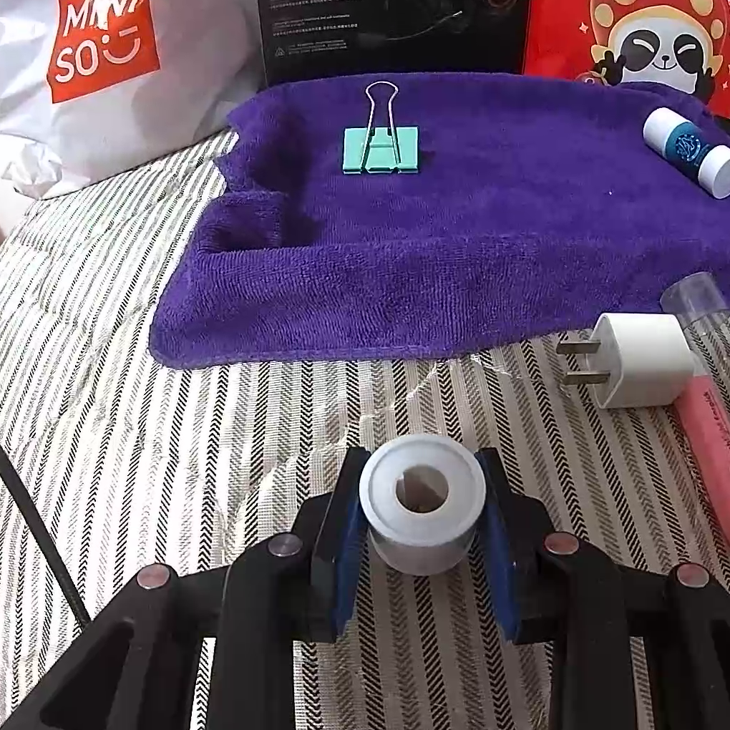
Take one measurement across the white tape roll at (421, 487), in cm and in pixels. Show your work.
True span ≈ 2.7 cm
Opposite edges: (361, 504), (483, 504)
Apparent span = 483 − 361 = 122 px
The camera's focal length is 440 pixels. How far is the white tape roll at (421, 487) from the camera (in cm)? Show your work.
Distance = focal length × true span ÷ apparent span = 440 × 2.7 ÷ 122 = 9.7 cm
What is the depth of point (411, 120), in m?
0.27
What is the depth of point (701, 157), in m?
0.23
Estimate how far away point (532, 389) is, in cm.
14.6
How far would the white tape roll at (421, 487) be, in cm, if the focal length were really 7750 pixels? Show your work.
Distance = focal length × true span ÷ apparent span = 7750 × 2.7 ÷ 122 = 171.5 cm
